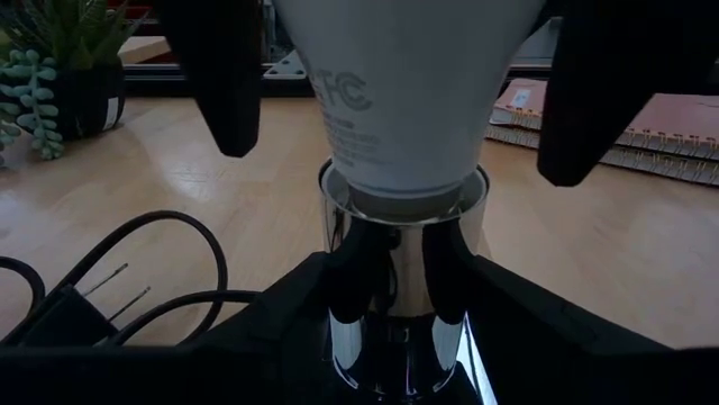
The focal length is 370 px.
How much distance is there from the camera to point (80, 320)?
12.5 centimetres

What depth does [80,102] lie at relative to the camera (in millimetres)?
283

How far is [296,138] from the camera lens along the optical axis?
0.301 m

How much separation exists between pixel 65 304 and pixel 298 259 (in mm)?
88

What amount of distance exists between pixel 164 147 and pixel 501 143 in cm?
27.2

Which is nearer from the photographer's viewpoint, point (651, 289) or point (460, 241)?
point (460, 241)

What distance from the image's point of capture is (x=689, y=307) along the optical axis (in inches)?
5.81

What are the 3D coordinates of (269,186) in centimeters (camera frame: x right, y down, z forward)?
(-6.0, -1.2, 23.5)

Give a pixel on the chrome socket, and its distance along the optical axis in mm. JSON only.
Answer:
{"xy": [400, 280], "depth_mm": 90}

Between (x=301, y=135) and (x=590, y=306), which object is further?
(x=301, y=135)

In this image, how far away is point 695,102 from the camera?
0.976ft

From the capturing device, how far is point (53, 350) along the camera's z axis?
3.6 cm

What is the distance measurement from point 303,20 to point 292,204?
0.532 feet

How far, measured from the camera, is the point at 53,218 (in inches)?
8.11

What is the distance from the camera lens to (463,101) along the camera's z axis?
68 mm

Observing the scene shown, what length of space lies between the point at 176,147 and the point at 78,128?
0.277ft

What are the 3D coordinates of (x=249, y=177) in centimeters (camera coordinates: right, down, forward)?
(-7.6, -1.9, 24.7)

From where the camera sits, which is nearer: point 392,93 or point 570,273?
point 392,93
